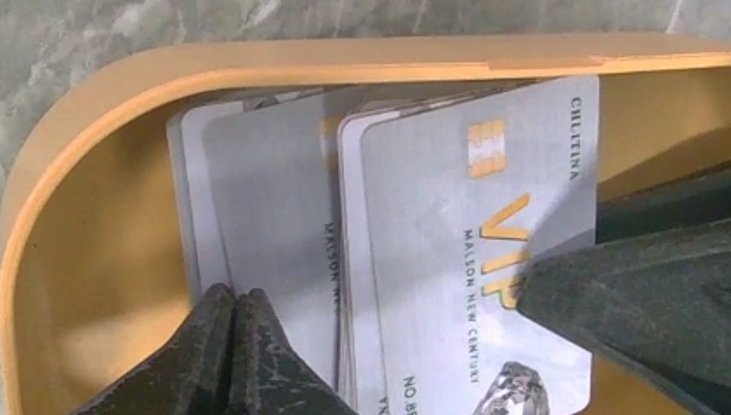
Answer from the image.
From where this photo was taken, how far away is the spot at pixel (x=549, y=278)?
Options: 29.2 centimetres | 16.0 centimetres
16.0 centimetres
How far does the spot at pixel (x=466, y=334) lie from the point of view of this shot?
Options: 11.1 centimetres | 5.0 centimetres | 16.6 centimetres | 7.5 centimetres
16.6 centimetres
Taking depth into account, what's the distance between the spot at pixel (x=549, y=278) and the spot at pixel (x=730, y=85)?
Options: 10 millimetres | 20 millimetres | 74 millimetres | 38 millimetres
74 millimetres
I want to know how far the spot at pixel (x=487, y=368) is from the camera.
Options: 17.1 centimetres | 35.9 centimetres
17.1 centimetres
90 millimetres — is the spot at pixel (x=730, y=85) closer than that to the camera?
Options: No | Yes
No
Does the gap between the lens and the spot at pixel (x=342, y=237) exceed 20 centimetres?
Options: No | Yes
No
